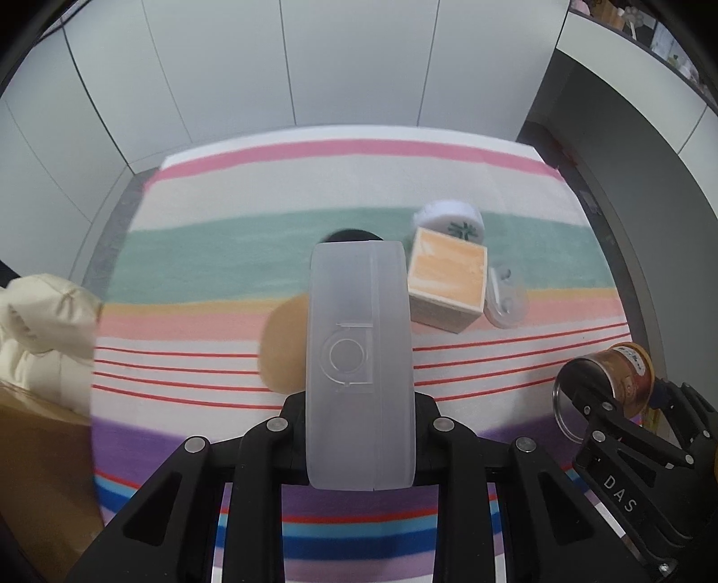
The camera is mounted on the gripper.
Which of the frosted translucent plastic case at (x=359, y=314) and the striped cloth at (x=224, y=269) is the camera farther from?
The striped cloth
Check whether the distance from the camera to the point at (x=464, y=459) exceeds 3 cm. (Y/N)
Y
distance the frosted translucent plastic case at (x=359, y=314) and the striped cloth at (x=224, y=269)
17.6 cm
